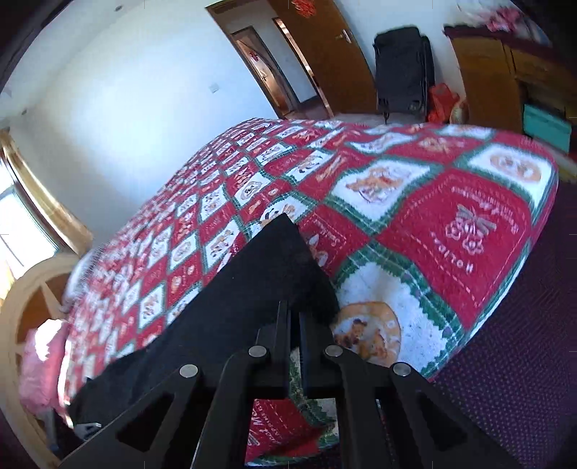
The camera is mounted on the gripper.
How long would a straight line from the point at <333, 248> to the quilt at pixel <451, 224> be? ~8.2 centimetres
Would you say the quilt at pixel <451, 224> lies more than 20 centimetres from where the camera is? no
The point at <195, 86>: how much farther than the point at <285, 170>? ~131.5 centimetres
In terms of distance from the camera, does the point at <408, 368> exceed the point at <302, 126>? no
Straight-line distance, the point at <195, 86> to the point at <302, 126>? ~200.5 centimetres
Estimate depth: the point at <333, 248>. ~15.5 centimetres
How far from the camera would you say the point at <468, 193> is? ~10.9 centimetres
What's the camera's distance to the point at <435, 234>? ~10.7 centimetres
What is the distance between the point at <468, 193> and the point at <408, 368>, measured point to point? ~11.9 centimetres
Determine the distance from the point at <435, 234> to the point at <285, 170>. ~33.3 centimetres
